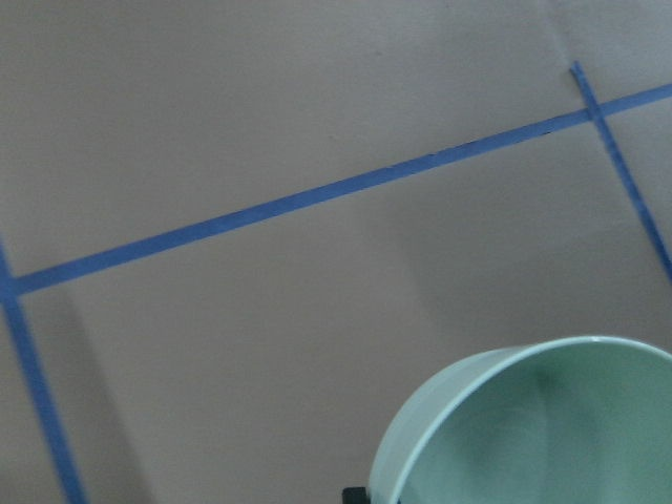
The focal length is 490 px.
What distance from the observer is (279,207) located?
29.7cm

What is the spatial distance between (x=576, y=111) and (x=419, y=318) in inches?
7.76

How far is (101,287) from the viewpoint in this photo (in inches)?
10.52

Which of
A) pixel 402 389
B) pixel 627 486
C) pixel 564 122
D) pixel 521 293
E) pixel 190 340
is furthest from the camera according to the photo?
pixel 564 122

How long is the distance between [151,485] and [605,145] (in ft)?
1.22

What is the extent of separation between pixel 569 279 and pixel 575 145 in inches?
3.86

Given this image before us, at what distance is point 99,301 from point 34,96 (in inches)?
4.88

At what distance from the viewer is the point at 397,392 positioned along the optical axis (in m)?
0.29

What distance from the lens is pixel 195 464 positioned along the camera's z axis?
26.3 centimetres

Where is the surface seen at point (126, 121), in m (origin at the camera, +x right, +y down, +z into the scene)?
(-0.122, -0.078, 0.284)

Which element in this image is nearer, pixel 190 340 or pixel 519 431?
pixel 519 431

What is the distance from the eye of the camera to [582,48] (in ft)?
1.19

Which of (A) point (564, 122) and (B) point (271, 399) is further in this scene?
(A) point (564, 122)

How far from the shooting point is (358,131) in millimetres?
314

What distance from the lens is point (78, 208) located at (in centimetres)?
27.1

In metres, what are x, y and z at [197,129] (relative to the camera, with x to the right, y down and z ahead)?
(-0.083, -0.075, 0.293)

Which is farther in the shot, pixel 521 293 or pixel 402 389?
pixel 521 293

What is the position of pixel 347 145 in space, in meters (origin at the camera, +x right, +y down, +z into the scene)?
(0.007, -0.070, 0.311)

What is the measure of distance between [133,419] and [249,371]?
2.55 inches

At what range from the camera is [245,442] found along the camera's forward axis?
0.887 feet

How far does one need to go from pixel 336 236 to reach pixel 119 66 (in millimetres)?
164

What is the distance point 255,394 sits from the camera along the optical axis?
10.85 inches

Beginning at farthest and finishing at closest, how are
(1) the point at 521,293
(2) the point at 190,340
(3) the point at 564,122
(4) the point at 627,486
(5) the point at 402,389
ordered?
(3) the point at 564,122
(1) the point at 521,293
(5) the point at 402,389
(2) the point at 190,340
(4) the point at 627,486
